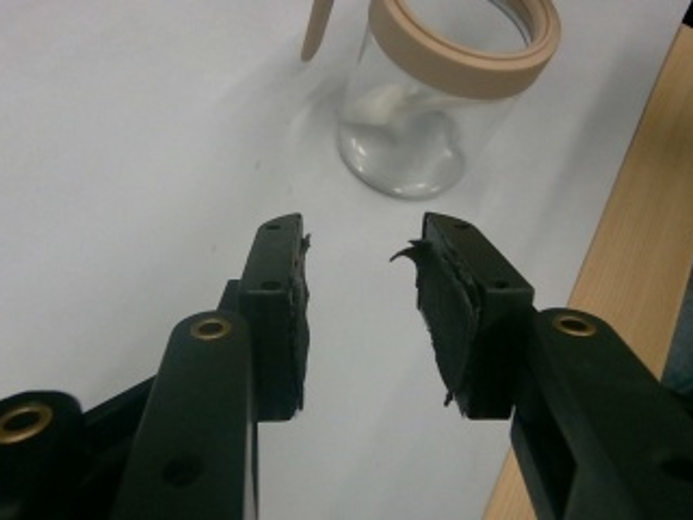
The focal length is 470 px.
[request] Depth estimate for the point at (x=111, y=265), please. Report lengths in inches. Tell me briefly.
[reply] The camera is 8.1 in from the point at (x=111, y=265).
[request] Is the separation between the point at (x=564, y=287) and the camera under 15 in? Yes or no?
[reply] yes
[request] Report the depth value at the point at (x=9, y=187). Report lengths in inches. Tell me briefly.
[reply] I'd say 8.3 in.
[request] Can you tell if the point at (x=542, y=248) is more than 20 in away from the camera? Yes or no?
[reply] no
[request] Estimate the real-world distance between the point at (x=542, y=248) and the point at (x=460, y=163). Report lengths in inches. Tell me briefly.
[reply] They're about 2.7 in apart.
